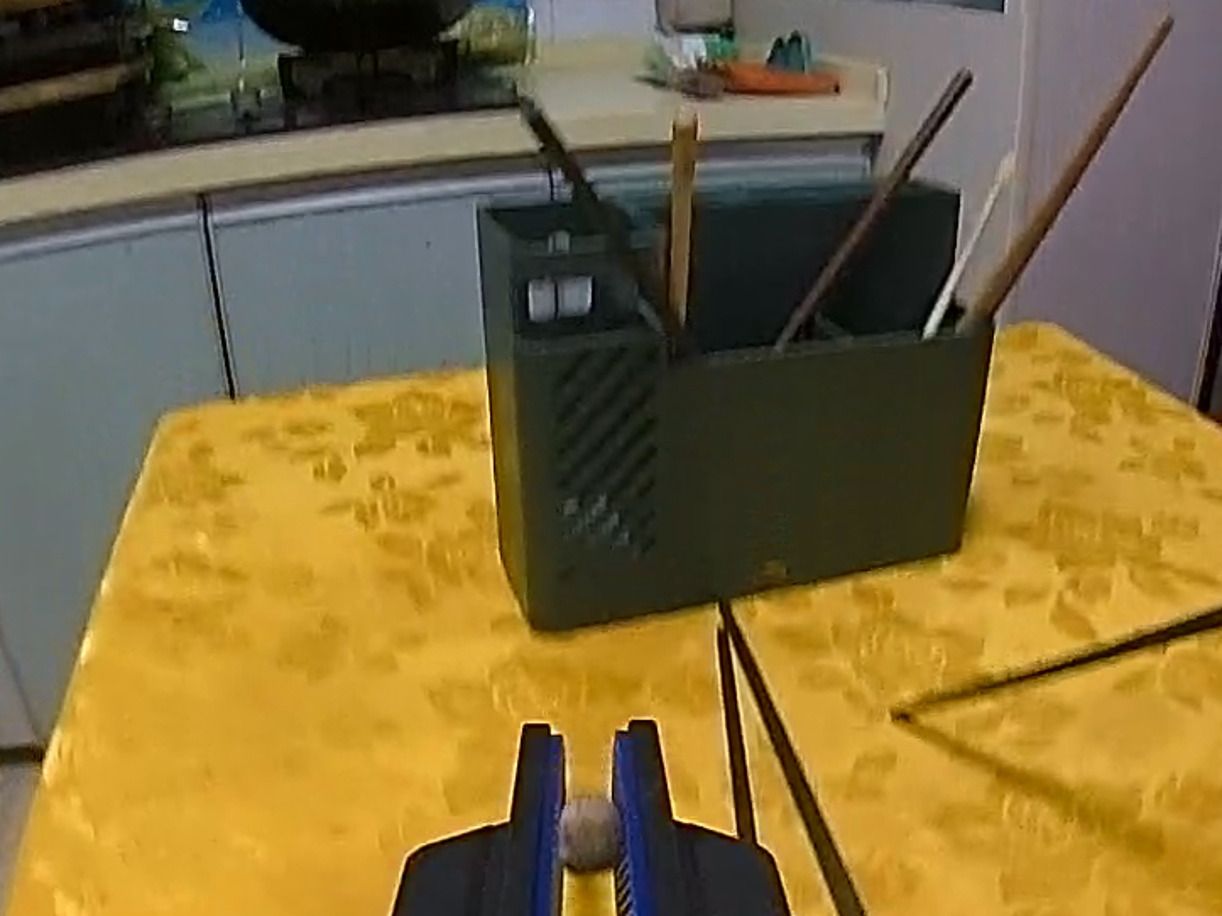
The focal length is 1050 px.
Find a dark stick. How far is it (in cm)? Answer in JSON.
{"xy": [889, 188], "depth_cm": 40.9}
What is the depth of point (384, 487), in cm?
54.5
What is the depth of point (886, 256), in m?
0.43
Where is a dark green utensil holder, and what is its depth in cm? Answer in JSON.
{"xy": [654, 485], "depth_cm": 40.5}
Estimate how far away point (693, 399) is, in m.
0.39
